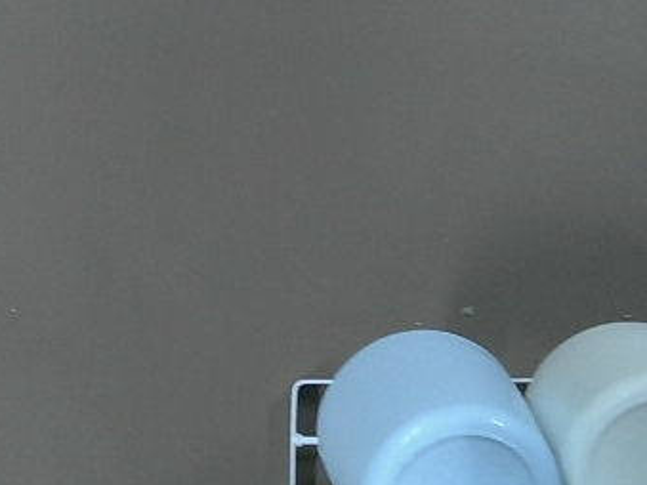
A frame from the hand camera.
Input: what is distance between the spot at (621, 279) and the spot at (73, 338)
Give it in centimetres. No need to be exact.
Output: 25 centimetres
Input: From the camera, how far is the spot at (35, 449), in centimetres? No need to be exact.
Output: 39 centimetres
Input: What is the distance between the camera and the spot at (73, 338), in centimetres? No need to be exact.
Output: 40 centimetres
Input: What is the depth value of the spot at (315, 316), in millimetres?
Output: 407 millimetres
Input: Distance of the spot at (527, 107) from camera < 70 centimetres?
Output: yes
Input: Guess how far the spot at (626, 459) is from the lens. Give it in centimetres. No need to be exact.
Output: 25 centimetres
